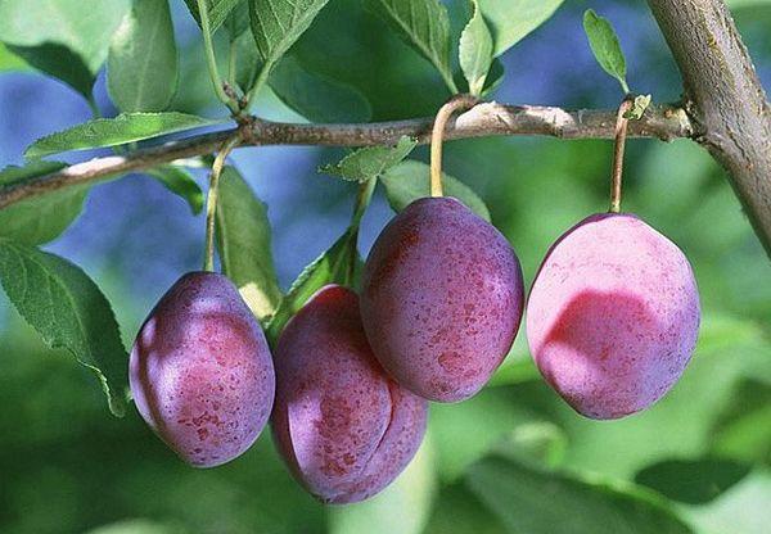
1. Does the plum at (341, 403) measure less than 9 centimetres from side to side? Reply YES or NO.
YES
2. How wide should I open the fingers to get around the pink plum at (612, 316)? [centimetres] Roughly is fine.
4 centimetres
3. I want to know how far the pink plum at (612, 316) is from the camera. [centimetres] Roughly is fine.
41 centimetres
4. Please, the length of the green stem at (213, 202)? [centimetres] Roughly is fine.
3 centimetres
